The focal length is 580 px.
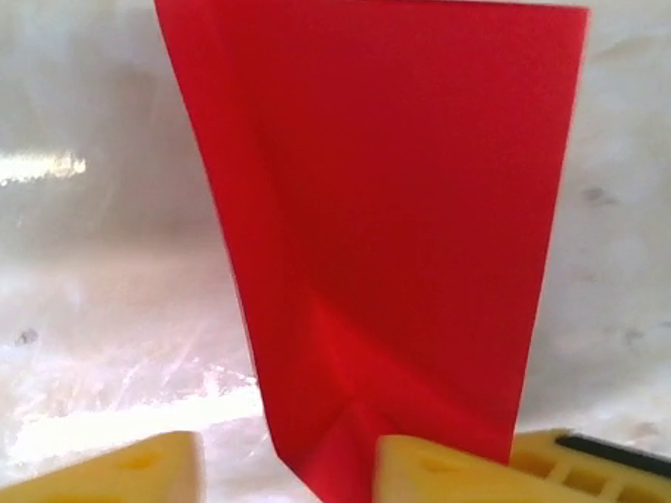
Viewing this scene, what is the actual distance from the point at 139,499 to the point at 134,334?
94 millimetres

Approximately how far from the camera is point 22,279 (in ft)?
0.47

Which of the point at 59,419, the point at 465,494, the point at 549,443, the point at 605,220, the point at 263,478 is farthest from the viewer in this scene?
the point at 605,220

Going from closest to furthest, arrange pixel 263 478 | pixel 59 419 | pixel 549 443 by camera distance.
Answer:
pixel 549 443 < pixel 59 419 < pixel 263 478

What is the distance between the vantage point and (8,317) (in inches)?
5.64

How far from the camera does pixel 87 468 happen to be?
0.244 feet

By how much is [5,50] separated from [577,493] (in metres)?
0.15

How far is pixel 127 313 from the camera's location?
0.502ft

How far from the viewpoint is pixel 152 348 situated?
0.515 ft

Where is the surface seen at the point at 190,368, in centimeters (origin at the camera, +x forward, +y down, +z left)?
(16.2, 3.3, 4.1)

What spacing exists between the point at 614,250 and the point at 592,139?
3.9cm

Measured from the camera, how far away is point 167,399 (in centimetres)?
16.1

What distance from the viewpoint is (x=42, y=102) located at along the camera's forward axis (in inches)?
5.38

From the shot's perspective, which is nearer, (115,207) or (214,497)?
(115,207)

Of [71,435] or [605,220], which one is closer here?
[71,435]

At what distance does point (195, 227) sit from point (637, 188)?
5.74 inches

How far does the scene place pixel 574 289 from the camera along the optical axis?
0.656ft

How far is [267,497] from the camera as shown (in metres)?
0.18

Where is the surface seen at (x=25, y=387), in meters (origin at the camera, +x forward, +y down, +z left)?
(0.148, 0.036, 0.083)

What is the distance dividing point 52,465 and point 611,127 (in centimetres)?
19.7

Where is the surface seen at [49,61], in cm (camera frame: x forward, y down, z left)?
(13.6, -4.7, 7.0)

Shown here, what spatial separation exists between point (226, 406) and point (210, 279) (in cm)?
3.8
